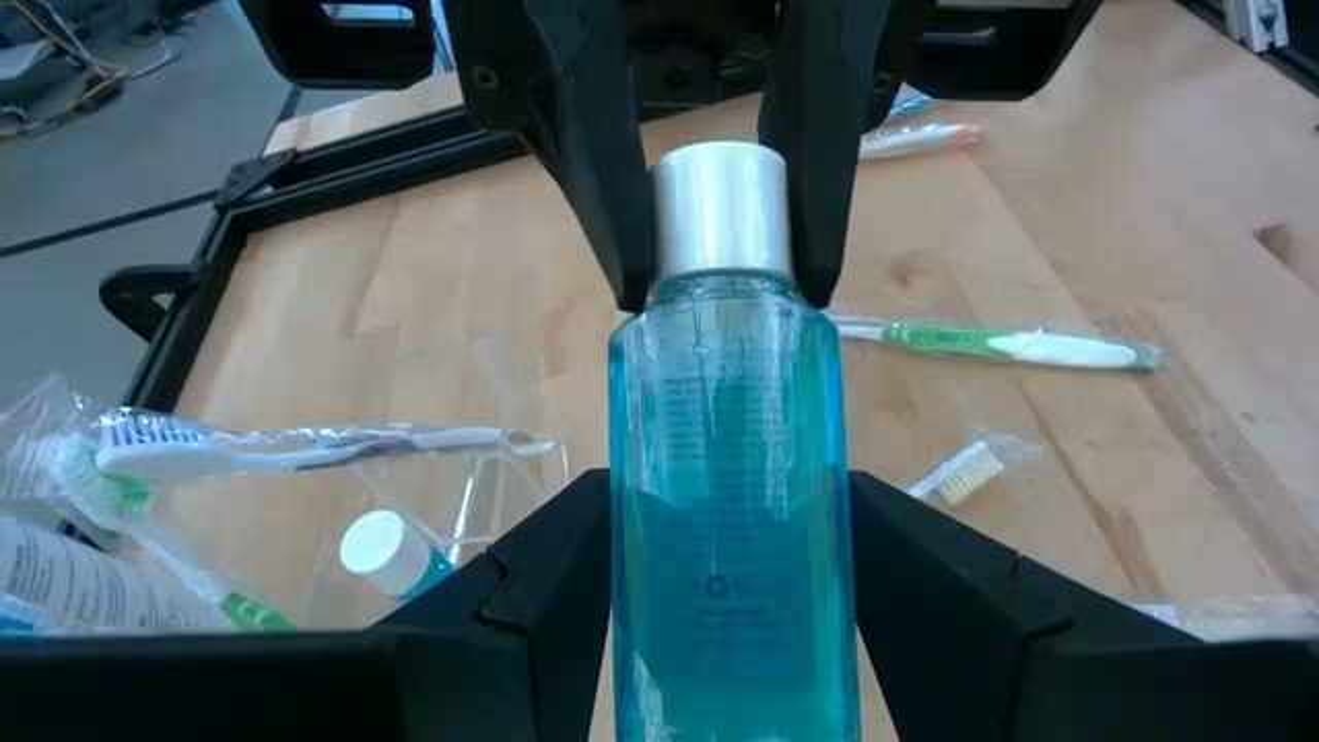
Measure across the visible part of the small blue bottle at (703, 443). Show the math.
Physical size: about 3.2 cm
Edges: (611, 445), (844, 440)
Apparent size = sqrt((844 - 611)^2 + (445 - 440)^2) = 233 px
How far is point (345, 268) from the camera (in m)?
0.49
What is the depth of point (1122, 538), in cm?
25.8
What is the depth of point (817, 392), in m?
0.09
